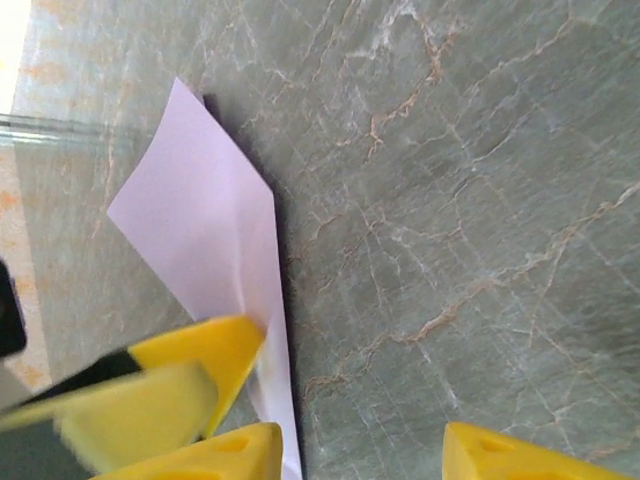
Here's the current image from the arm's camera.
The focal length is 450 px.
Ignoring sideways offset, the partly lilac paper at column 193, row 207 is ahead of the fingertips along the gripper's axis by 181mm.
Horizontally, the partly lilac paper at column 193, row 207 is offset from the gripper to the left.
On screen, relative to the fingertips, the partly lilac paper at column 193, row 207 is higher.
